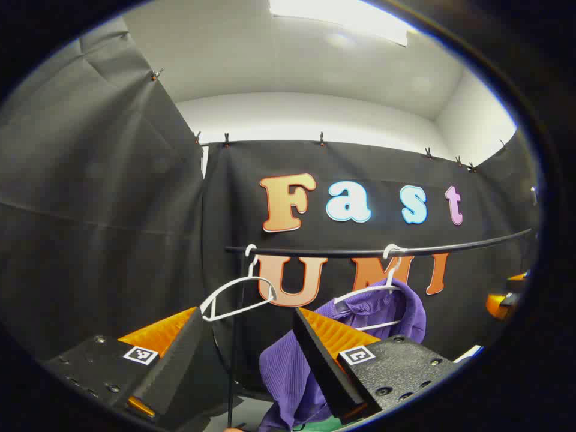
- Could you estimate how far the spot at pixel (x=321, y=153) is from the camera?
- Its depth is about 107.3 centimeters.
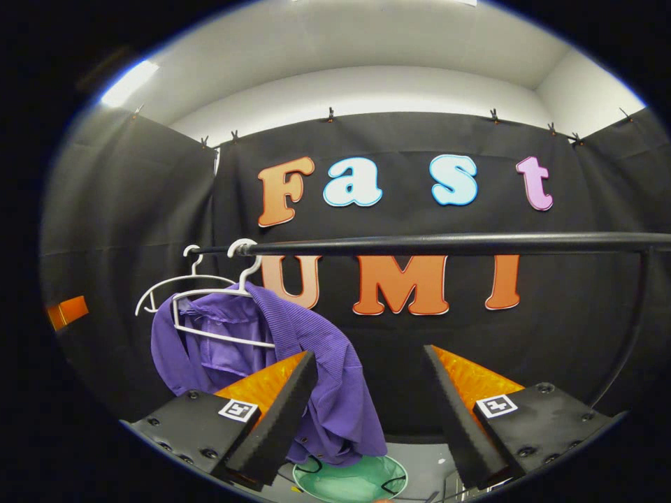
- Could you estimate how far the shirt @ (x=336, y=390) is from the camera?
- Its depth is about 32.3 centimeters.
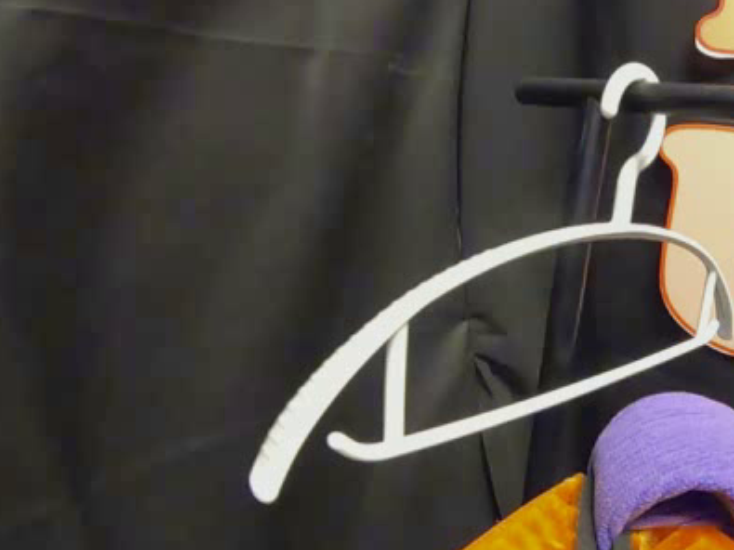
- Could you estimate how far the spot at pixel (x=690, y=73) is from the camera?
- Its depth is about 59.0 centimeters.
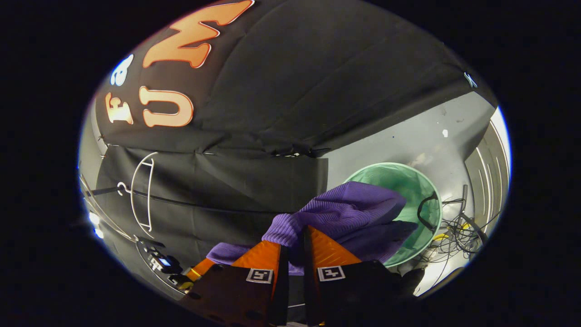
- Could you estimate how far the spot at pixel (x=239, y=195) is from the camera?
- Its depth is about 89.2 centimeters.
